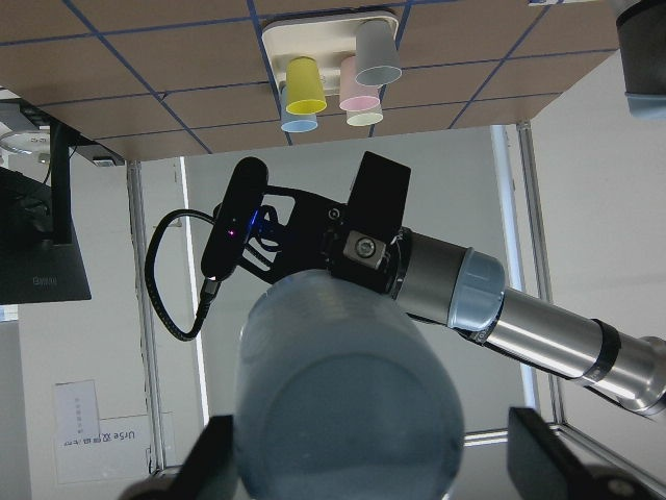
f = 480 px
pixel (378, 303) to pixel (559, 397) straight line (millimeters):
1572
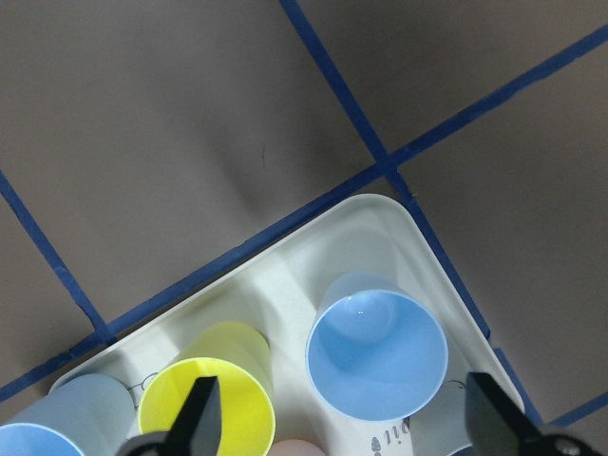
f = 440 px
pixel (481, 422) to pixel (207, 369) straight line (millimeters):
220
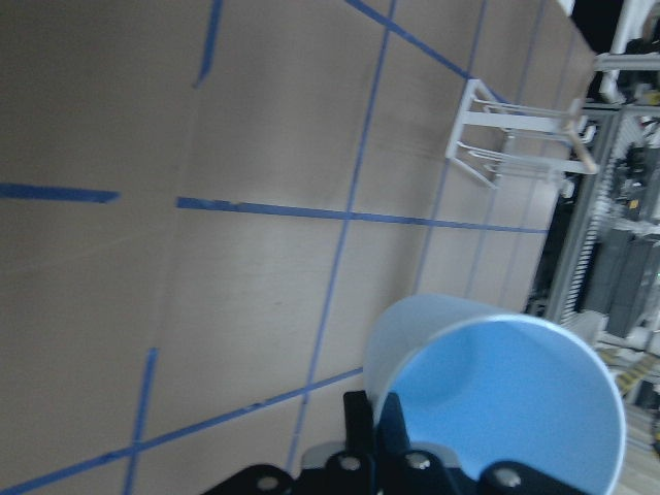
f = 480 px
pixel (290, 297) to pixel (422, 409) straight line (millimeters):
367
